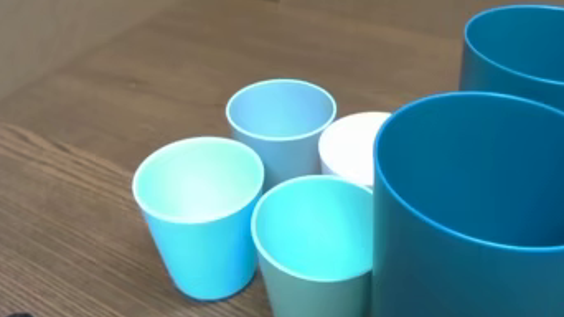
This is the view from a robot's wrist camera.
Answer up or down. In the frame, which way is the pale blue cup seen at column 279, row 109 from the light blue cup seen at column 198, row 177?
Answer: up
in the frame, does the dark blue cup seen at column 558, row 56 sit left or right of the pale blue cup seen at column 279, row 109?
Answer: right
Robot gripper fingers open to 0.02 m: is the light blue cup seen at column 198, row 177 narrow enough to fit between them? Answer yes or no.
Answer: no
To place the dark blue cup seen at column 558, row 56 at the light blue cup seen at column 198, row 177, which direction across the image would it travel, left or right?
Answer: left
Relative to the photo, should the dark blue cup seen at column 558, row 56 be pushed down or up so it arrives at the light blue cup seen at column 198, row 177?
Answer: down
